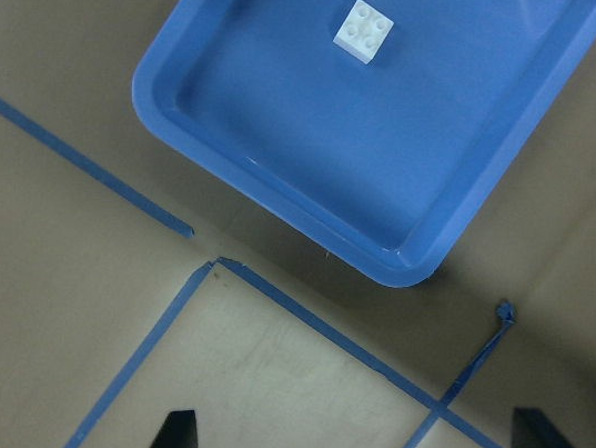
[request] Find the distance between the spot at pixel (553,205) and the camera.
(A) 43.3 cm
(B) 23.8 cm
[reply] A
[request] Find the distance between the spot at pixel (275,430) and the camera.
(A) 200.8 cm
(B) 73.0 cm
(C) 44.0 cm
(D) 121.0 cm
[reply] C
[request] Find the distance between the spot at pixel (475,216) and the camera.
(A) 9.2 cm
(B) 42.9 cm
(C) 19.9 cm
(D) 4.3 cm
[reply] B
[request] Find the distance between the spot at pixel (354,424) and the camera.
(A) 23.5 cm
(B) 44.5 cm
[reply] B
[request] Find the distance between the spot at pixel (321,427) and the camera.
(A) 44.3 cm
(B) 23.6 cm
[reply] A
[request] Find the distance between the spot at pixel (77,334) and the camera.
(A) 349.9 cm
(B) 172.1 cm
(C) 84.6 cm
(D) 41.6 cm
[reply] D
[request] Give me the depth of the spot at pixel (387,339).
(A) 72.5 cm
(B) 120.3 cm
(C) 199.6 cm
(D) 43.7 cm
[reply] D
[request] Tell me the distance between the spot at pixel (553,205) and the spot at pixel (387,339).
(A) 36.0 cm
(B) 18.2 cm
(C) 9.2 cm
(D) 71.2 cm
[reply] B
